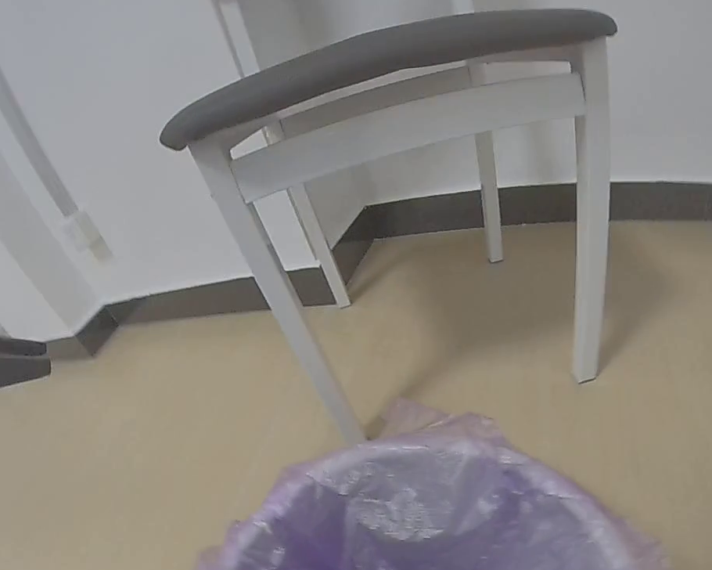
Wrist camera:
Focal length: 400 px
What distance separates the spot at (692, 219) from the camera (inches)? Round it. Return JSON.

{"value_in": 30}

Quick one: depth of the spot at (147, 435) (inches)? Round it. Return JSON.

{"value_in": 28}

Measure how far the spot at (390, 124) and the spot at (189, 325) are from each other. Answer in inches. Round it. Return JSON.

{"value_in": 34}

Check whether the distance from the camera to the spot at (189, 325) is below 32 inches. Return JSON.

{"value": false}

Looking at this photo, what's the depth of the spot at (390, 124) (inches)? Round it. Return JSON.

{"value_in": 13}

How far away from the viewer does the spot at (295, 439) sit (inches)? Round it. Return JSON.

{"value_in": 23}

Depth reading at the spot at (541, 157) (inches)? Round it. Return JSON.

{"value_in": 33}

